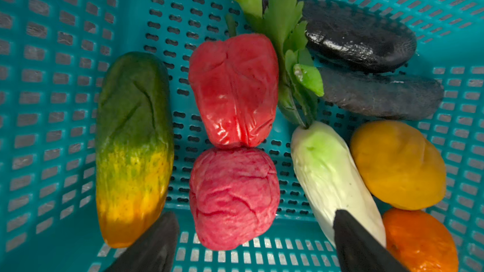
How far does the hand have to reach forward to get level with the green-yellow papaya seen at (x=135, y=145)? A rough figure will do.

0.04 metres

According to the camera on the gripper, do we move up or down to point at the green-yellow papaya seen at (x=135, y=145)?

up

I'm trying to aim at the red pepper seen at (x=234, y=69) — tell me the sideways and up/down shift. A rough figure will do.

0.01 metres to the left; 0.06 metres up

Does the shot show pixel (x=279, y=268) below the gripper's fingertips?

yep

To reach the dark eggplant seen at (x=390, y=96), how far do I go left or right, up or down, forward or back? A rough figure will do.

0.11 metres to the right; 0.03 metres up; 0.08 metres forward

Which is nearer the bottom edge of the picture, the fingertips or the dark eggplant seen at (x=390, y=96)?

the fingertips

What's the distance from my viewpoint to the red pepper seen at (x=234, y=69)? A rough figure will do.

0.11 metres

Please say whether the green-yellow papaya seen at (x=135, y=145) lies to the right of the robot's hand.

nope

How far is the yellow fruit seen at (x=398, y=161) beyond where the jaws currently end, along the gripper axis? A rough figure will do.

0.05 metres

